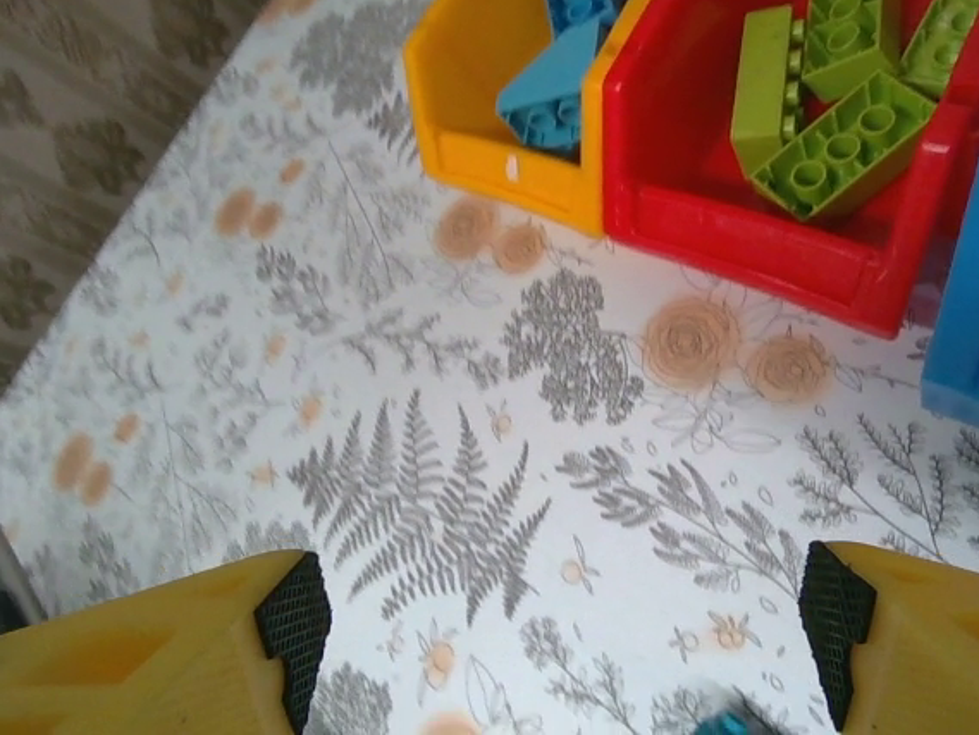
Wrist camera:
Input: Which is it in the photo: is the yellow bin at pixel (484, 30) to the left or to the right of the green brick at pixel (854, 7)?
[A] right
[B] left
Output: B
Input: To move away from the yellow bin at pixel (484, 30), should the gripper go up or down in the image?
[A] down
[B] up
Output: A
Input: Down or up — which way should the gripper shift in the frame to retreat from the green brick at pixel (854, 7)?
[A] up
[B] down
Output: B
